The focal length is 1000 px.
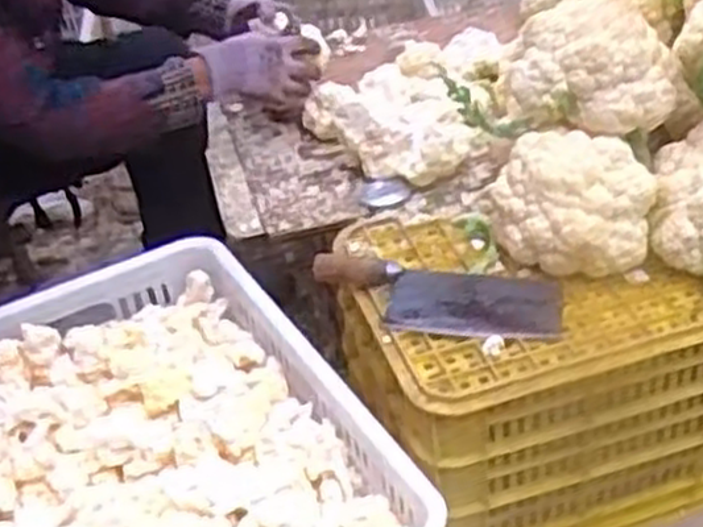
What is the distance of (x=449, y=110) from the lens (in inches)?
48.91

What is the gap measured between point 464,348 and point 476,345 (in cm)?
1.3

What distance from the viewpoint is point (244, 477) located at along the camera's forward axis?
0.936 m

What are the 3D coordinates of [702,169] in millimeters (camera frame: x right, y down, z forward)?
(377, -101, 1044)

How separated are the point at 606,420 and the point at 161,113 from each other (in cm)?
62.4

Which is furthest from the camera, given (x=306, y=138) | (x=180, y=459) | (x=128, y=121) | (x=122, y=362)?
(x=306, y=138)

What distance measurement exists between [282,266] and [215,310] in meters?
0.483

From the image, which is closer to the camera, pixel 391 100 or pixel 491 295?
pixel 491 295

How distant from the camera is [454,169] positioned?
3.996 feet

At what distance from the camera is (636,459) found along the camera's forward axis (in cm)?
107.0

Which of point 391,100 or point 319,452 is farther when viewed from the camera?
point 391,100

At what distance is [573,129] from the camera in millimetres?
1072

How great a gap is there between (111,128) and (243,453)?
45.9 cm

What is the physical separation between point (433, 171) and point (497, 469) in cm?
38.2

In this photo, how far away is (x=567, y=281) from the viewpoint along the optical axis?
3.512 ft

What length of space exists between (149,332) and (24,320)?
5.08 inches

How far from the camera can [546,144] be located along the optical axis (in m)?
1.082

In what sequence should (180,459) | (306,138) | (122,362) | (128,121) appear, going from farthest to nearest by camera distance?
(306,138) → (128,121) → (122,362) → (180,459)

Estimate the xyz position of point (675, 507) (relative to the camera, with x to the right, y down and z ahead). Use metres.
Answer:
(0.384, 0.289, 1.141)

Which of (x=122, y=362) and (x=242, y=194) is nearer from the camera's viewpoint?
(x=122, y=362)

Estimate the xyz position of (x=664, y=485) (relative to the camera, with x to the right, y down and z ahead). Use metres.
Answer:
(0.359, 0.255, 1.112)

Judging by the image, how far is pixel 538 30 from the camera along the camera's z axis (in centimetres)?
109.3

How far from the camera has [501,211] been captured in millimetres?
1102
